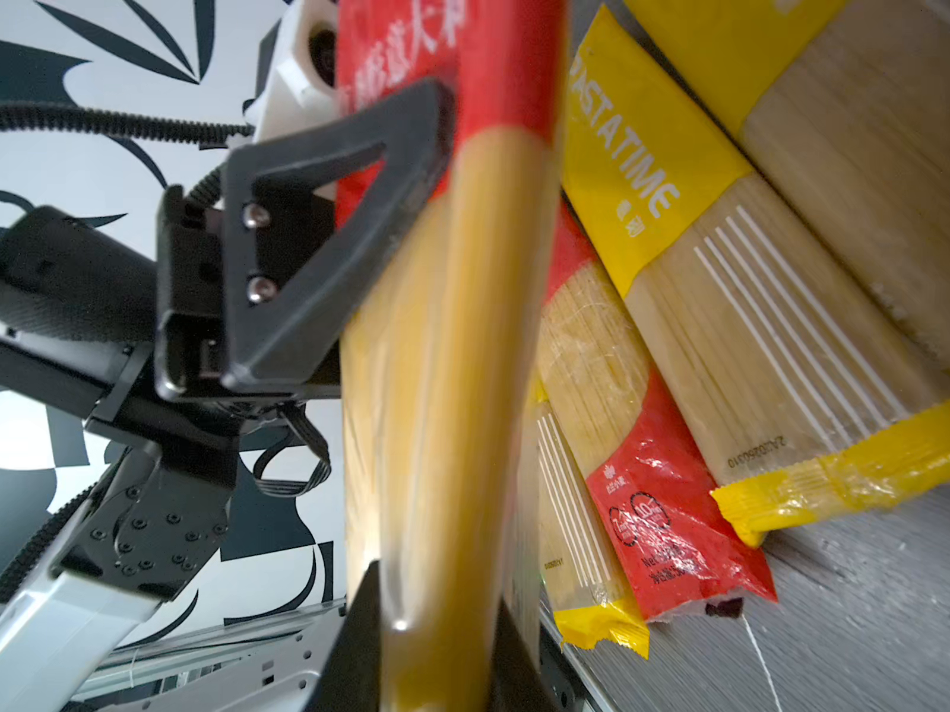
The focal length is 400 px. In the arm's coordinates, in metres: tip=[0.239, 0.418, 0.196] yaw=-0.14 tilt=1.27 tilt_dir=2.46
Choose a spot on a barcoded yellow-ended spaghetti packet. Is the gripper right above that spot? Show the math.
Barcoded yellow-ended spaghetti packet: pixel (732, 45)
Spot straight below the gripper: (824, 512)
Offset right in the picture ≈ -0.024 m
Offset up in the picture ≈ 0.183 m
Picture right, in the arm's axes = (cos(yaw), sin(yaw)) = (cos(-0.14), sin(-0.14)) = (0.990, -0.140)
Picture up, in the arm's axes = (-sin(yaw), cos(yaw)) = (0.140, 0.990)
Move = offset right * picture right + offset up * picture up = -0.024 * (0.990, -0.140) + 0.183 * (0.140, 0.990) = (0.002, 0.185) m
New position = tip + move = (0.239, 0.418) + (0.002, 0.185) = (0.241, 0.603) m
Length of the move = sqrt(0.002^2 + 0.185^2) = 0.185 m
Lined up (within 0.02 m)? 0.185 >= 0.02, so no
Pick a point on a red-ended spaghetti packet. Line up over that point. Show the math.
Red-ended spaghetti packet: pixel (688, 562)
Spot straight below the gripper: (824, 512)
Offset right in the picture ≈ -0.056 m
Offset up in the picture ≈ -0.039 m
Picture right, in the arm's axes = (cos(yaw), sin(yaw)) = (cos(-0.14), sin(-0.14)) = (0.990, -0.140)
Picture up, in the arm's axes = (-sin(yaw), cos(yaw)) = (0.140, 0.990)
Move = offset right * picture right + offset up * picture up = -0.056 * (0.990, -0.140) + (-0.039) * (0.140, 0.990) = (-0.061, -0.031) m
New position = tip + move = (0.239, 0.418) + (-0.061, -0.031) = (0.178, 0.387) m
Length of the move = sqrt((-0.061)^2 + (-0.031)^2) = 0.068 m
Lined up already (within 0.02 m)? 0.068 >= 0.02, so no
